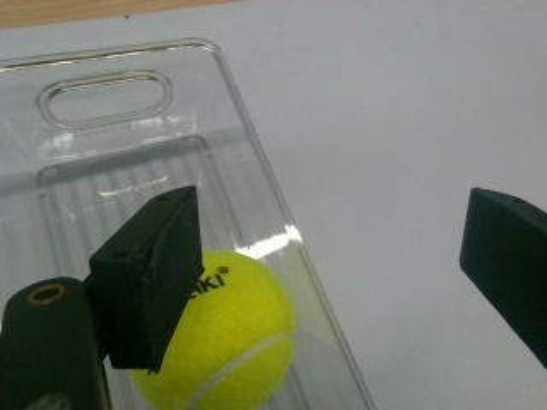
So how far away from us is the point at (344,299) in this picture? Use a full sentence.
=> Relative to the camera, the point at (344,299) sits at a depth of 21.2 cm.
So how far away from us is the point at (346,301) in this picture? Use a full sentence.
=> Relative to the camera, the point at (346,301) sits at a depth of 21.1 cm.
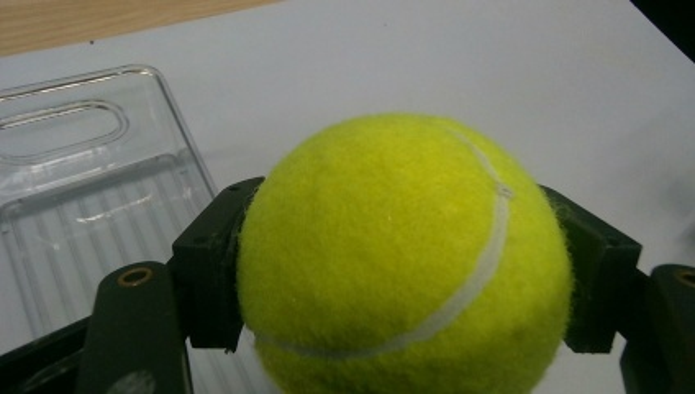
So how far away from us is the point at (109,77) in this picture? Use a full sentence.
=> Relative to the camera, the point at (109,77) sits at a depth of 23.8 cm.
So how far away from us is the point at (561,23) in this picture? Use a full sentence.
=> Relative to the camera, the point at (561,23) sits at a depth of 39.7 cm.
